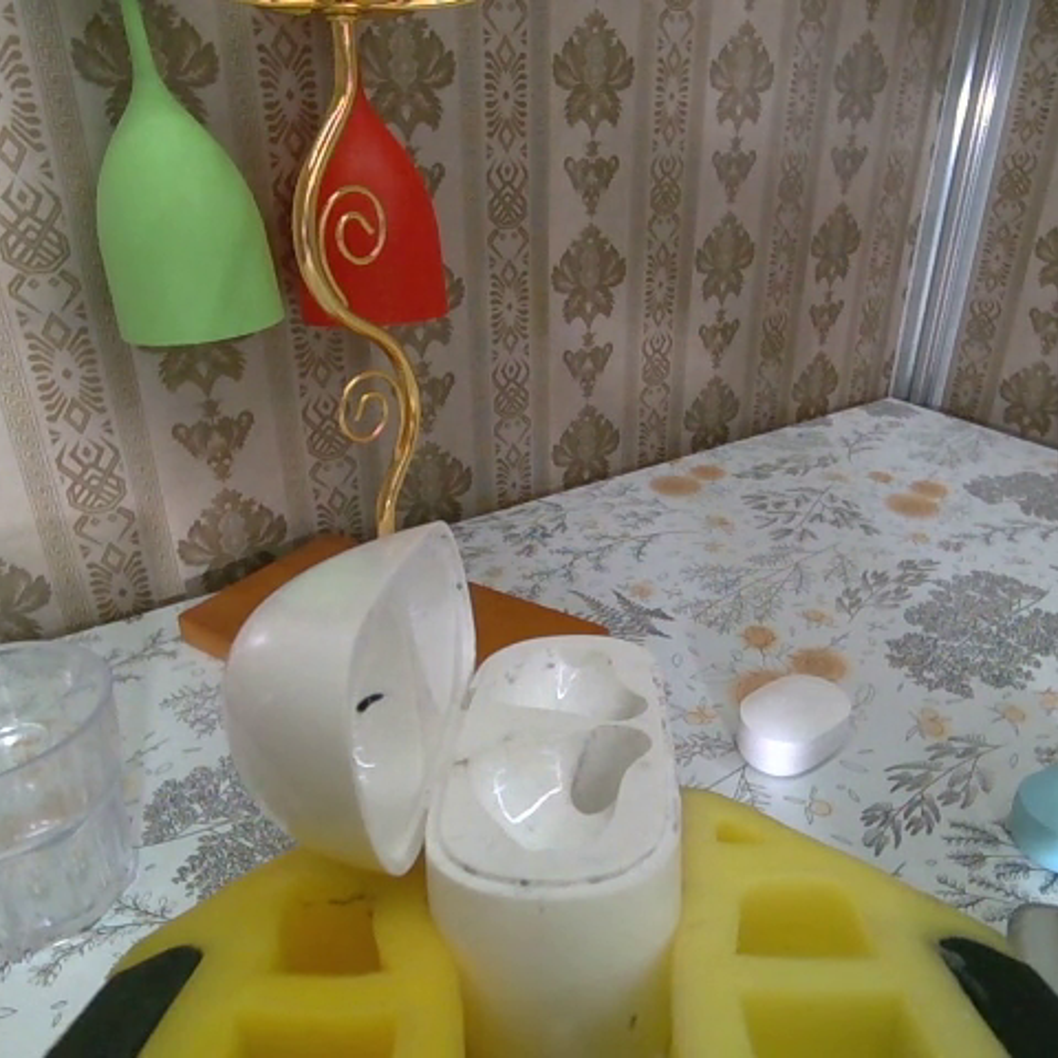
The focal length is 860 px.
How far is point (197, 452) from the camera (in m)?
0.516
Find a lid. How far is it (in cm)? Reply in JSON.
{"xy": [349, 673], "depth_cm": 6.1}
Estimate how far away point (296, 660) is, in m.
0.063
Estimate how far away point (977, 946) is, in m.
0.060
